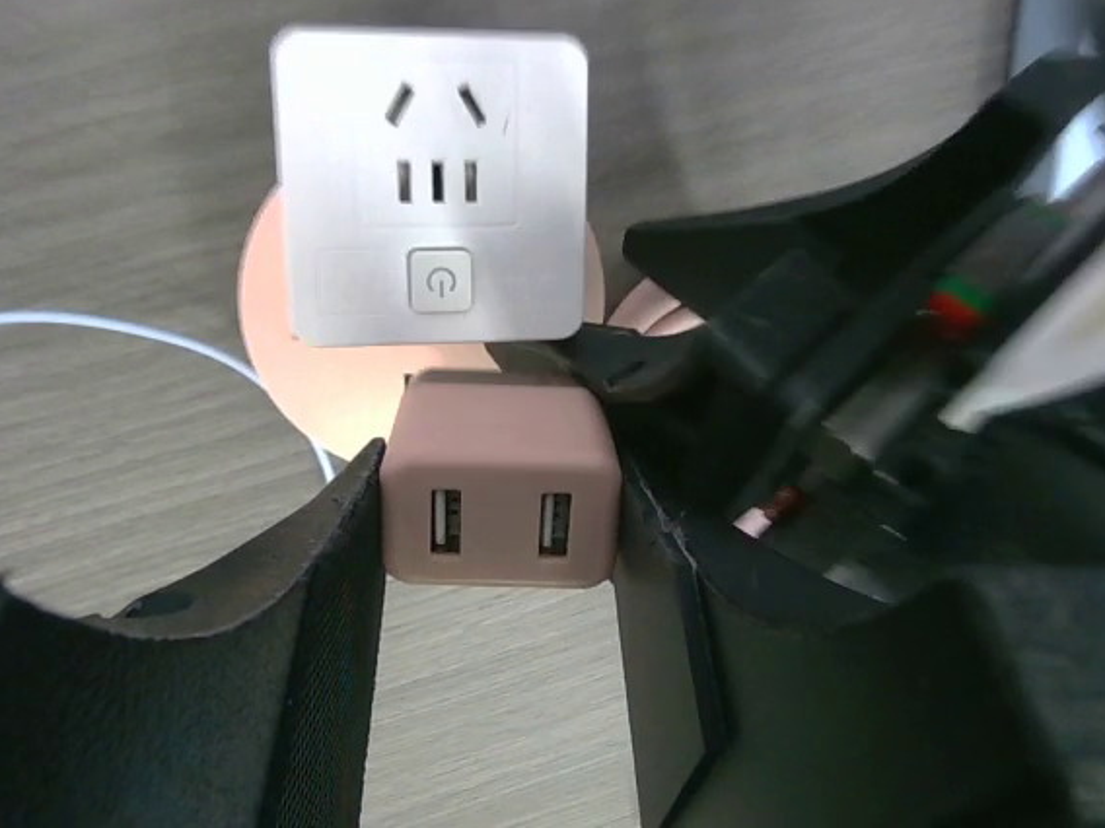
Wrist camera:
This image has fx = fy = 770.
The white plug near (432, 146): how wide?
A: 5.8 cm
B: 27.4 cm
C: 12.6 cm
A
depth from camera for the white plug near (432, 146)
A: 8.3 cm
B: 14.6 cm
B
